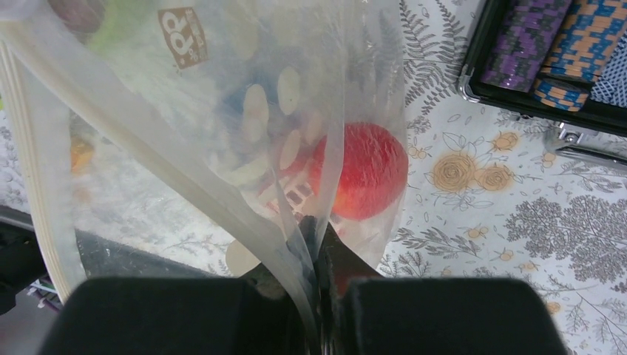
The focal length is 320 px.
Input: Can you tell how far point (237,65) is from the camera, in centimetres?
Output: The depth is 31.4 cm.
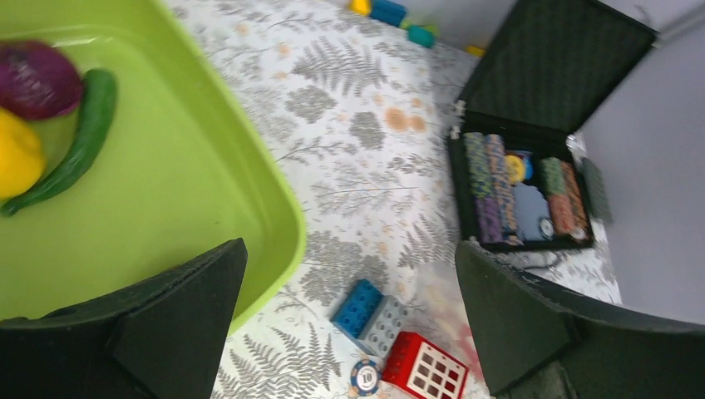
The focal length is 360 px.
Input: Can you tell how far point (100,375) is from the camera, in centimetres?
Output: The depth is 6.5 cm.
